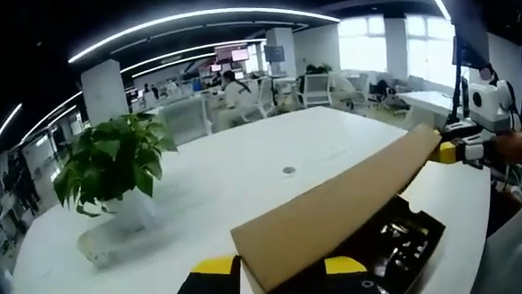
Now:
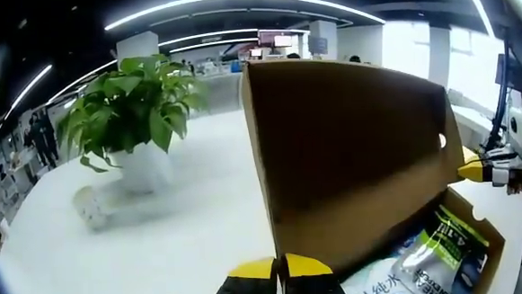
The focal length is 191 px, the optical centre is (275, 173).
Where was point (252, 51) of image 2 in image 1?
[212, 67]
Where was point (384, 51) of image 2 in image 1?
[341, 49]
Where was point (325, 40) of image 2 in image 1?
[282, 48]
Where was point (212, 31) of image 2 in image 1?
[171, 52]
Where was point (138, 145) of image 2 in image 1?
[126, 192]
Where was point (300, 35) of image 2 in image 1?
[257, 44]
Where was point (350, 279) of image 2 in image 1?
hidden
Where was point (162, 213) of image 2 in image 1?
[156, 244]
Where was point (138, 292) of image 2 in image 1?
out of view
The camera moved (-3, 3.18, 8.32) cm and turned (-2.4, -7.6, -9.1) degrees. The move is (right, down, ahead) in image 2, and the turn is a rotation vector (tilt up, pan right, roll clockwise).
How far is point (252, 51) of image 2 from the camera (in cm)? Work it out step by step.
In image 1: (212, 67)
Lens distortion: too large to triangulate
Depth by eye: about 550.4 cm
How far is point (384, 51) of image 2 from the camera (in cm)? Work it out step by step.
In image 1: (341, 49)
Lens distortion: too large to triangulate
Depth by eye: about 419.3 cm
